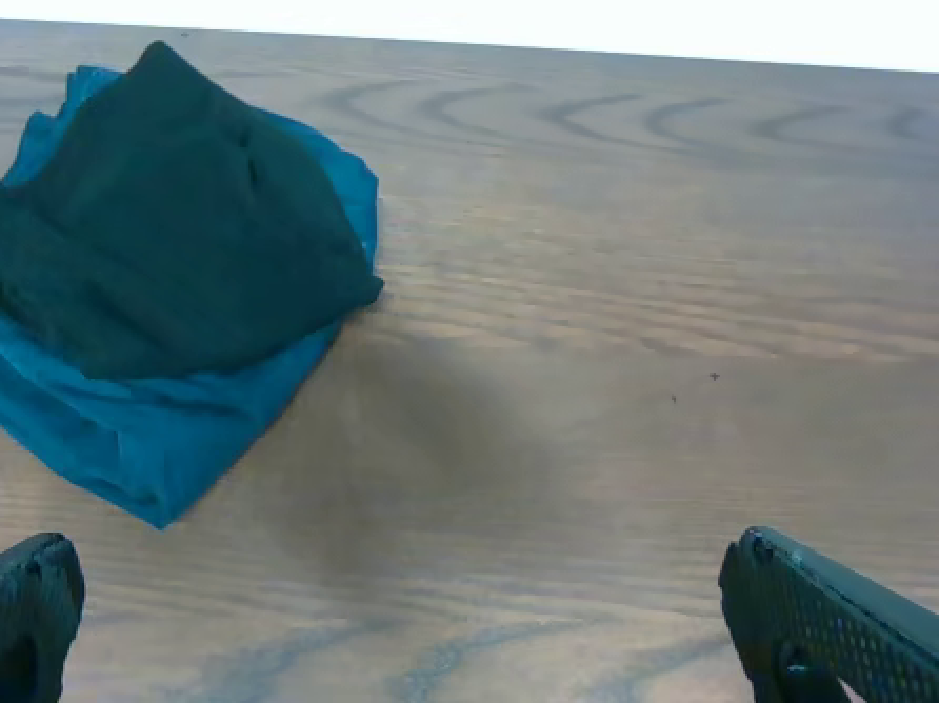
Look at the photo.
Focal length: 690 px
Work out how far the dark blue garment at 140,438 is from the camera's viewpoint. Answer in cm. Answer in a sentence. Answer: The distance from the camera to the dark blue garment at 140,438 is 36.5 centimetres.
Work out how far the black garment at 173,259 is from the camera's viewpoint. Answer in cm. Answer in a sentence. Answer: The distance from the camera to the black garment at 173,259 is 39.8 centimetres.
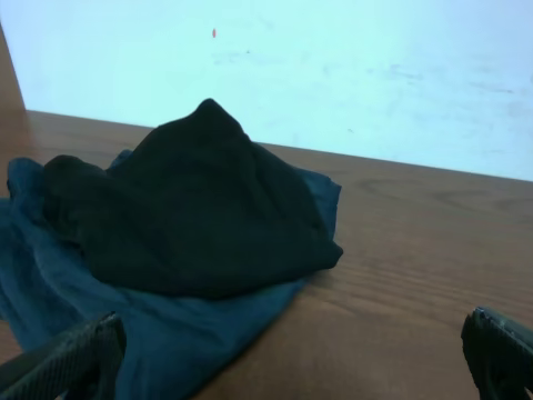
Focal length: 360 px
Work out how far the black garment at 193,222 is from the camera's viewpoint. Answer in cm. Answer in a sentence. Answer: The distance from the camera to the black garment at 193,222 is 26.6 centimetres.
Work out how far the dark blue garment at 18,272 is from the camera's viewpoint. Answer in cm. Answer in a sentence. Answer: The distance from the camera to the dark blue garment at 18,272 is 24.6 centimetres.
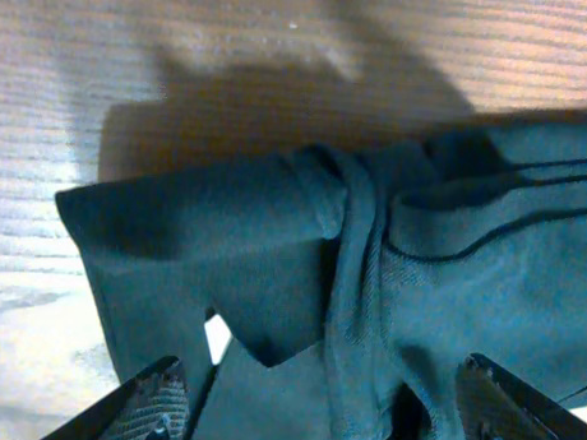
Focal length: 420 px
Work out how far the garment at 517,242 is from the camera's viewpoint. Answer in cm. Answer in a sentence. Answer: The distance from the camera to the garment is 14.5 centimetres.
